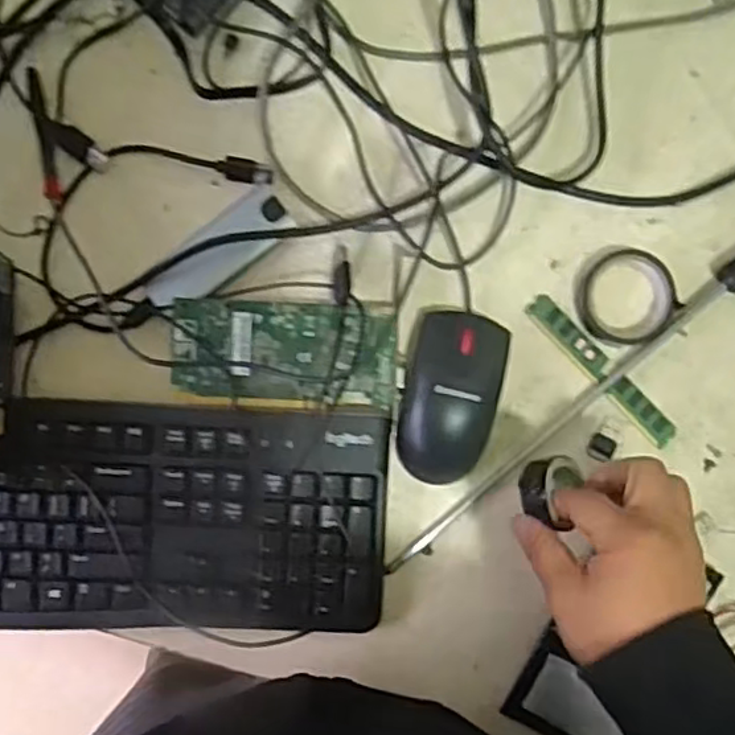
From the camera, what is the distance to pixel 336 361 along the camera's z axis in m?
0.521

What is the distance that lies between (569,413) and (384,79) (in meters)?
0.249

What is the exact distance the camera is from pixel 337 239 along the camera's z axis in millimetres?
540

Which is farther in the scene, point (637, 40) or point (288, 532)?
point (637, 40)

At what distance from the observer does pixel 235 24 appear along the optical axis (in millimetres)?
545

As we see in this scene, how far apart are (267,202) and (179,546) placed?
0.228 m

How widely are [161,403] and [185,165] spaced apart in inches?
6.09

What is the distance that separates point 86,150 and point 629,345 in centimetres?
37.4

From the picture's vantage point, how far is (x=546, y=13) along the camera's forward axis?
55.3 cm

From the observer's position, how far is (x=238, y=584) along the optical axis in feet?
1.655

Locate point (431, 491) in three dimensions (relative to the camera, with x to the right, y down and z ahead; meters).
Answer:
(0.042, 0.085, 0.530)

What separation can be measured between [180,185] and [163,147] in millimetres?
25

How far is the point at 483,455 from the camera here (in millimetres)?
536

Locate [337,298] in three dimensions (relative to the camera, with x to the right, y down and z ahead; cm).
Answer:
(-2.0, -4.1, 52.9)

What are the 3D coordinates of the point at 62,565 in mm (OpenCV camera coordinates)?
(-197, 129, 500)

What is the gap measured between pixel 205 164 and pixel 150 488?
0.212 metres

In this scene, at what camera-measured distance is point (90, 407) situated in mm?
513

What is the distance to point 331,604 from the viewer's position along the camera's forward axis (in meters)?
0.504

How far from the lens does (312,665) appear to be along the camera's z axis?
0.499 metres
